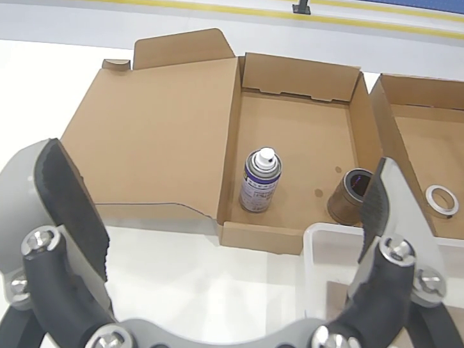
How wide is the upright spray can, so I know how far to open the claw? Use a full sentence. The real width of the upright spray can is roughly 1.6 inches.
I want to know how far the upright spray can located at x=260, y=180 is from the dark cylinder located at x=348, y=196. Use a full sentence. Measured in 3D, the distance from the upright spray can to the dark cylinder is 4.6 inches.
